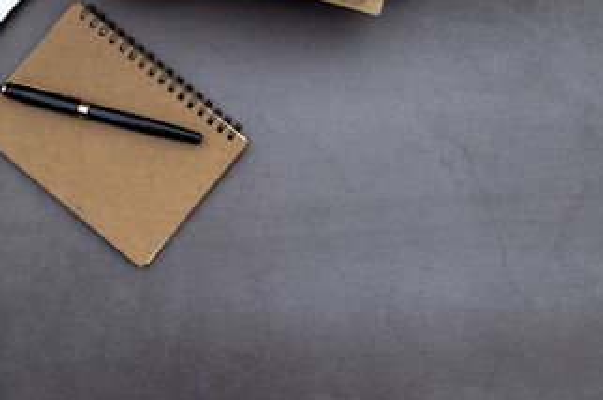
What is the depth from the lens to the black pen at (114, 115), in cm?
82.9
